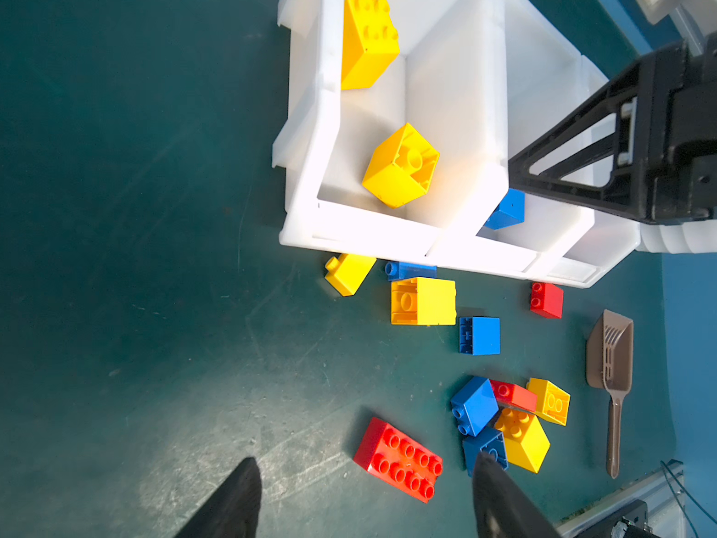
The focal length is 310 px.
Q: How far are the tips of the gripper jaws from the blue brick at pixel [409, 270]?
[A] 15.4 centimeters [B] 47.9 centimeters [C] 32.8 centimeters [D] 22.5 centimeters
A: A
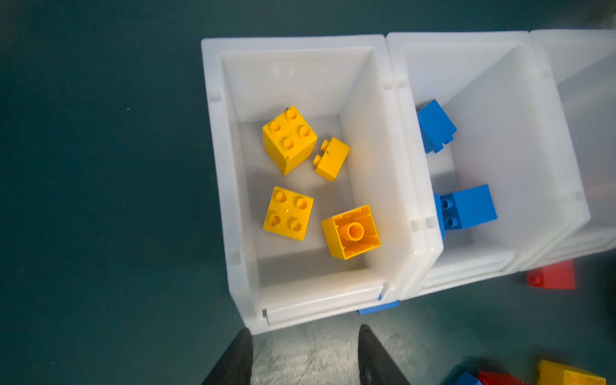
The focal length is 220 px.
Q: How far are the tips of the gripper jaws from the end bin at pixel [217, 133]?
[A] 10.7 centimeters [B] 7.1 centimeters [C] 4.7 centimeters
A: A
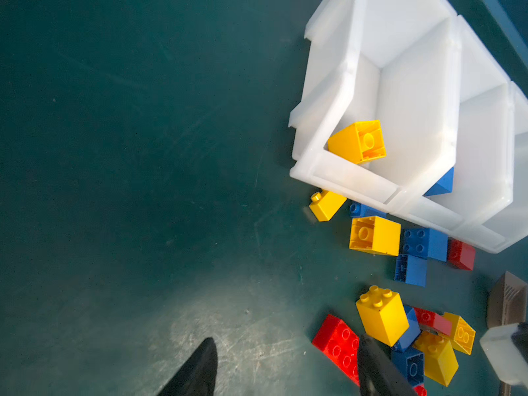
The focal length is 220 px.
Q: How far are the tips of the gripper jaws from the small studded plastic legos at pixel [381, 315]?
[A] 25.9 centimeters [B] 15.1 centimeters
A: B
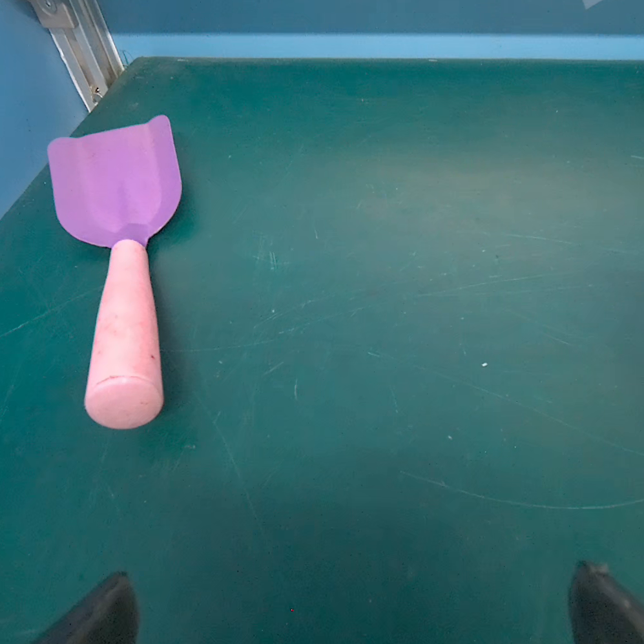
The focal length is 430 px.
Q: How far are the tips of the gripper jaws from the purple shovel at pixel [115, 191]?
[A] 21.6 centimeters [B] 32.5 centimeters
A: A
